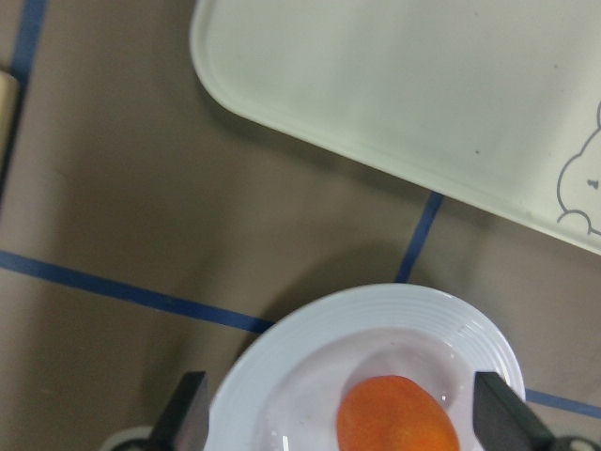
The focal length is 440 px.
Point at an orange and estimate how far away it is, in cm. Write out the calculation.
Pixel: (387, 413)
Opposite edges: (338, 413), (445, 413)
Span in pixels = 445 - 338 = 107 px
True span ~ 6.5 cm
Depth = focal length * true span / span in pixels = 440 * 6.5 / 107 = 26.7 cm
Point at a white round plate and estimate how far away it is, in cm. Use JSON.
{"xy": [276, 403], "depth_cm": 27.2}
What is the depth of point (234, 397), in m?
0.25
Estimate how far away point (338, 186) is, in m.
0.27
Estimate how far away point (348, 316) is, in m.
0.25
